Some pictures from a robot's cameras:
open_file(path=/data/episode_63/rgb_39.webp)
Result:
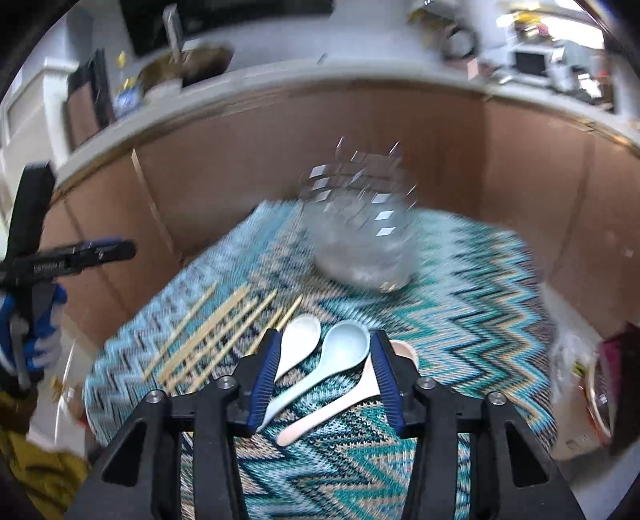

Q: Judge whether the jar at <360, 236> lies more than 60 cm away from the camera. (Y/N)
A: N
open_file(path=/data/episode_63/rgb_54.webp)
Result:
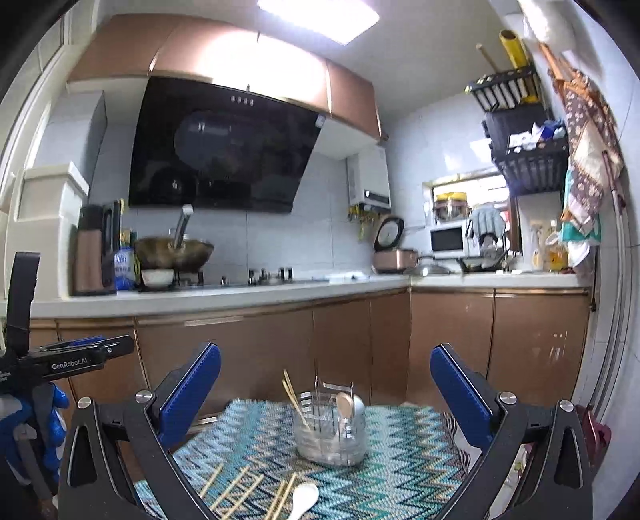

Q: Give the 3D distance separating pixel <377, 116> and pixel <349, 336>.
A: 136.7 cm
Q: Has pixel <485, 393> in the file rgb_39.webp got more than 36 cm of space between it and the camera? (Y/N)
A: N
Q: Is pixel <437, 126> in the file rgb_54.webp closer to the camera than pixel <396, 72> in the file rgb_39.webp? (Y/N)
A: N
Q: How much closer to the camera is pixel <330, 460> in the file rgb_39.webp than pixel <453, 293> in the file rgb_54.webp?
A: 86.2 cm
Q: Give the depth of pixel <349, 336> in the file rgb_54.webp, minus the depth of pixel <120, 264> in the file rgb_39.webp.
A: 45.9 cm
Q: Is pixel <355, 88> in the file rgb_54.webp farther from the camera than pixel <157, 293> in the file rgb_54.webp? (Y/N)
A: Y
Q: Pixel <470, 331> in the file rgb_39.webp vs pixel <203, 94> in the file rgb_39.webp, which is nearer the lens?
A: Pixel <470, 331> in the file rgb_39.webp
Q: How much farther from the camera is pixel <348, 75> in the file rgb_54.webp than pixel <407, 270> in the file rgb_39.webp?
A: 93.3 cm
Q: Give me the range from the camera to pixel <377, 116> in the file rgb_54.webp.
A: 136.4 cm
